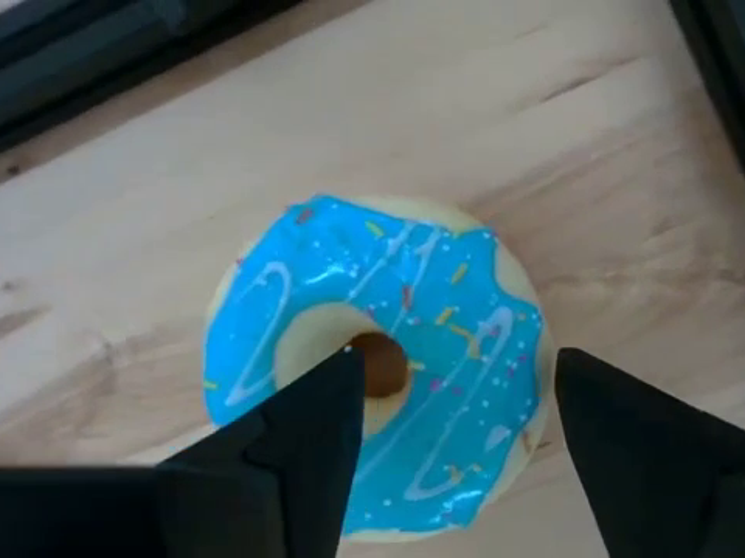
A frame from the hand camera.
Is the blue-iced donut positioned left of the gripper? Return a boolean.

True

Is it true that advancing the gripper 2 centimetres would make its fingertips overshoot the blue-iced donut? Return a boolean.

True

